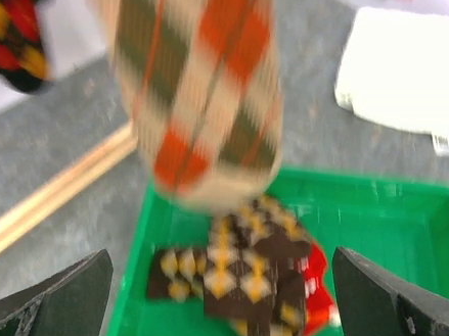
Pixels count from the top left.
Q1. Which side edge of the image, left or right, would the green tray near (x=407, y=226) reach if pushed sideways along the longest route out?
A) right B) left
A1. B)

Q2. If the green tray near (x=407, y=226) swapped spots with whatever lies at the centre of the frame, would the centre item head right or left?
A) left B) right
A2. B)

